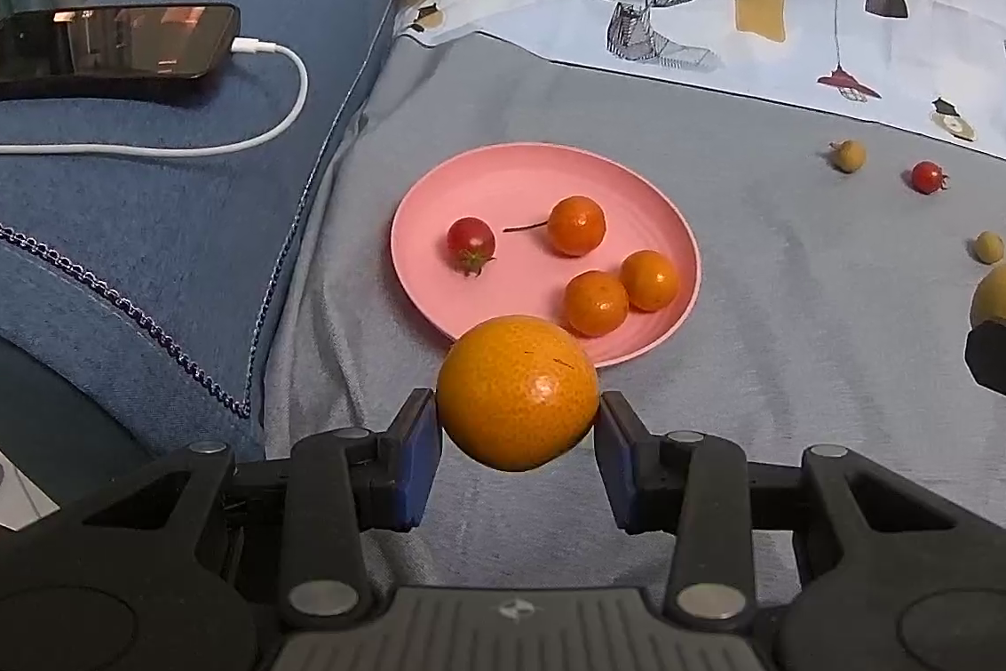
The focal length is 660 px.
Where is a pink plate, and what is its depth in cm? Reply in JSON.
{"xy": [502, 187], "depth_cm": 48.0}
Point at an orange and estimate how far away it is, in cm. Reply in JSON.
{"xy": [517, 387], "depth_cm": 13.7}
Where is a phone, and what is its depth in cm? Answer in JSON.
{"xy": [102, 51], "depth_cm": 28.0}
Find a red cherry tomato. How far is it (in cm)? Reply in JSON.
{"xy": [472, 239], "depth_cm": 41.5}
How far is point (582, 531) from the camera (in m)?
0.316
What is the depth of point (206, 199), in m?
0.282
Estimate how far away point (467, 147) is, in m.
0.506
